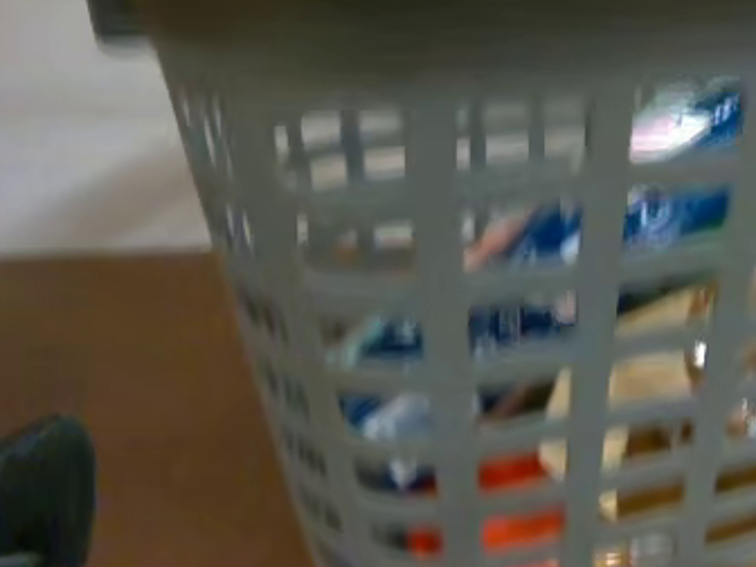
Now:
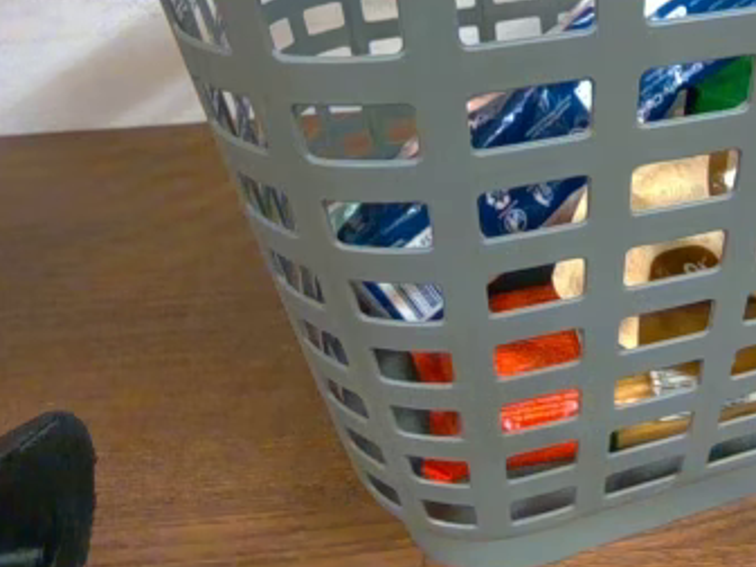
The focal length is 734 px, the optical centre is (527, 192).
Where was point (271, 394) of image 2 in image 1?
[254, 542]
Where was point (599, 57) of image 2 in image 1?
[581, 280]
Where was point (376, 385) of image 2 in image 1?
[370, 555]
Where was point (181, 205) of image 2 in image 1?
[173, 336]
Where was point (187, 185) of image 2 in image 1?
[180, 315]
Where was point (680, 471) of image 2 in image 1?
out of view
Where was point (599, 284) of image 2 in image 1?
[579, 471]
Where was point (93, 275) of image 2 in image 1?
[82, 409]
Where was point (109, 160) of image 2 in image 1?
[104, 286]
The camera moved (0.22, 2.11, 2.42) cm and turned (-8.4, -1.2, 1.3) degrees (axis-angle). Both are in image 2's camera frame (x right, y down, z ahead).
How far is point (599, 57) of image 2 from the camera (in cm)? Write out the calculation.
Same point in image 1: (581, 280)
Lens distortion: small
With the camera's turn undone = (581, 280) rotated by (8.4, 1.2, -1.3) degrees = (597, 171)
Parallax in y = 171 - 57 = 114 px
Pixels from centre = 171 - 192 = -21 px
Depth = (focal length * move down - pixels from centre * move ahead) / parallax = (734 * 2.11 - (-21) * 2.42) / 114 = (1548.74 - (-50.82)) / 114 = 1599.56 / 114 = 14.0 cm
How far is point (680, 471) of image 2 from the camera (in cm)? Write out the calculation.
Same point in image 1: out of view, so can't triangulate
Depth by eye ~ 24.1 cm
